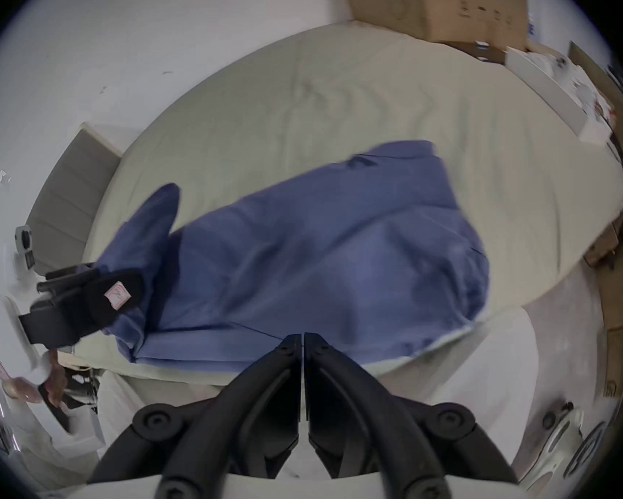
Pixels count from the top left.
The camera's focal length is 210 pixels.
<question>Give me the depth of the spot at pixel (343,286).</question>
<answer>approximately 157 mm</answer>
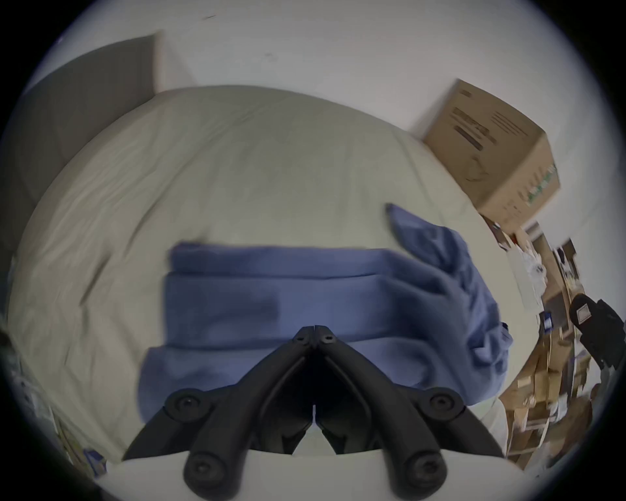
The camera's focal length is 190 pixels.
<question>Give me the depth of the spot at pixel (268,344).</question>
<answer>approximately 149 mm</answer>
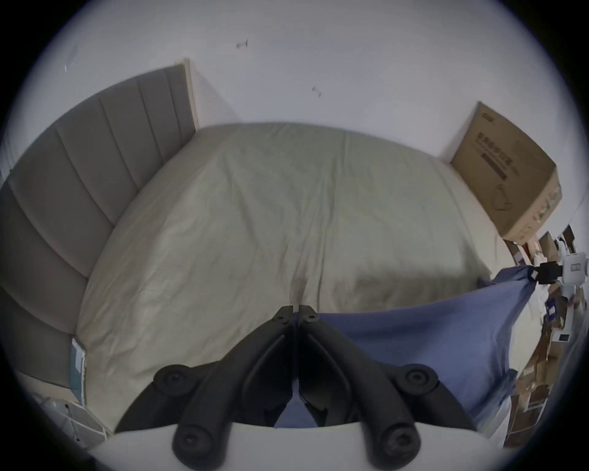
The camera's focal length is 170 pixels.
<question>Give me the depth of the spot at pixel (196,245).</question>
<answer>approximately 303 mm</answer>
